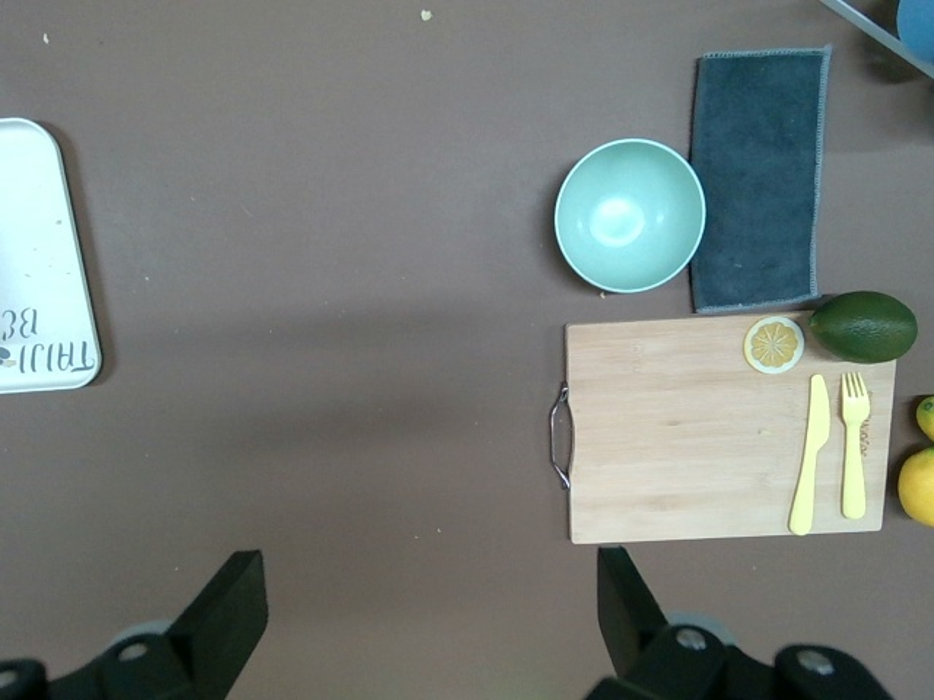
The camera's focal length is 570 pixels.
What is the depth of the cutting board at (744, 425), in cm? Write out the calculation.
True size ≈ 32.7 cm
Endpoints: (573, 433), (891, 419)
Size in pixels = √((891 − 573)² + (433 − 419)²) = 318 px
Distance from the camera = focal length × true size ÷ size in pixels = 570 × 32.7 ÷ 318 = 58.6 cm
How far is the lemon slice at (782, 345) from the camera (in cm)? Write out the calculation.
True size ≈ 5.8 cm
Endpoints: (745, 345), (803, 345)
Size in pixels = 803 − 745 = 58 px
Distance from the camera = focal length × true size ÷ size in pixels = 570 × 5.8 ÷ 58 = 57.0 cm
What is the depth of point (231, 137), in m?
0.538
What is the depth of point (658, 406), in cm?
57.5
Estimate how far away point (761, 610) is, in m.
0.623
